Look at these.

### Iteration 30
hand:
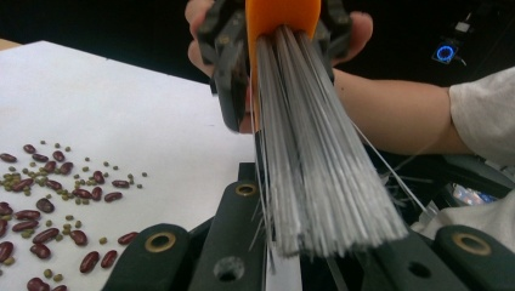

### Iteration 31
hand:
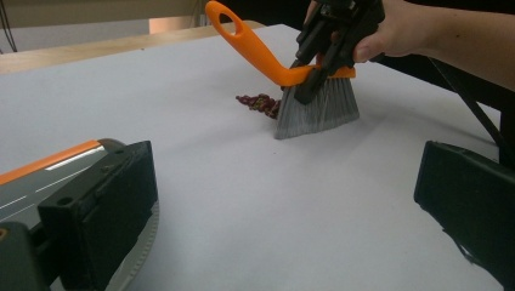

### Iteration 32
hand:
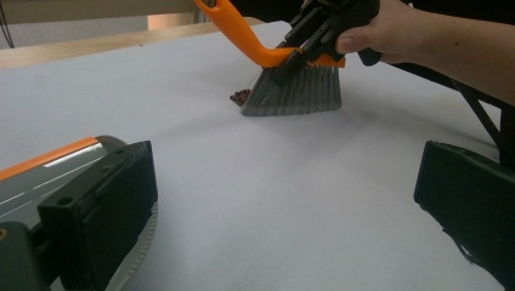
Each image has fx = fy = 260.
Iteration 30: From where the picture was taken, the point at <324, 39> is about 120 millimetres away.
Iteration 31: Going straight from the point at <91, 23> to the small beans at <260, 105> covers 1449 millimetres.
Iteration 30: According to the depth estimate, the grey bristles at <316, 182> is 59 millimetres from the camera.
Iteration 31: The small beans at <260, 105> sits 344 millimetres from the camera.
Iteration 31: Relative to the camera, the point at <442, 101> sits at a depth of 476 millimetres.
